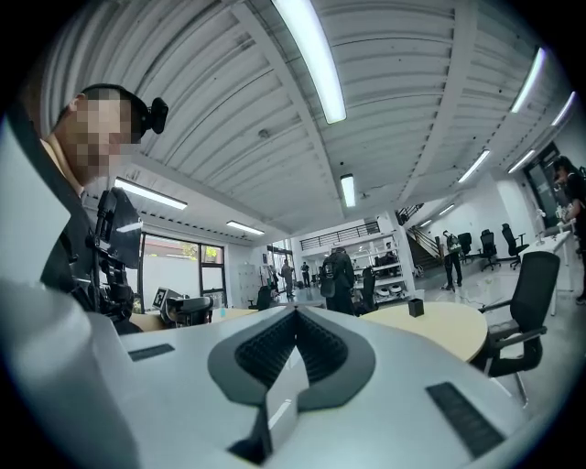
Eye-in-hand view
### Along the viewing direction, how far away is the holder seen at (417,308)? Give it in meters.
The depth is 0.74 metres.

### Need the camera-distance difference: the spot at (241,256) minus the spot at (352,203). Give it in meters.
That's about 2.05 metres.

### hey which is further back, the spot at (355,169) or the spot at (329,116)
The farther one is the spot at (355,169).

### What depth does the camera see the spot at (168,280) at? Give it in meters.
2.80 metres.

### In this picture, how far from the camera is the spot at (292,109)? Give it in meters.
Maybe 1.17 metres.

### Give me the range from the camera to the spot at (196,266). Give it in meters.
Around 3.57 metres.

